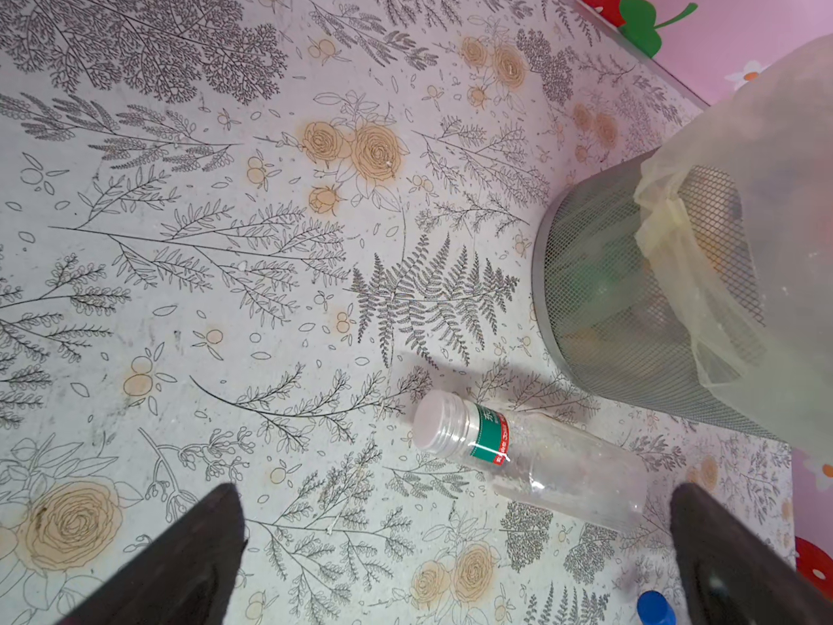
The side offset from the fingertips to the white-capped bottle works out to 6.5 centimetres right.
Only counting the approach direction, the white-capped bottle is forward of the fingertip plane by 15.1 centimetres.
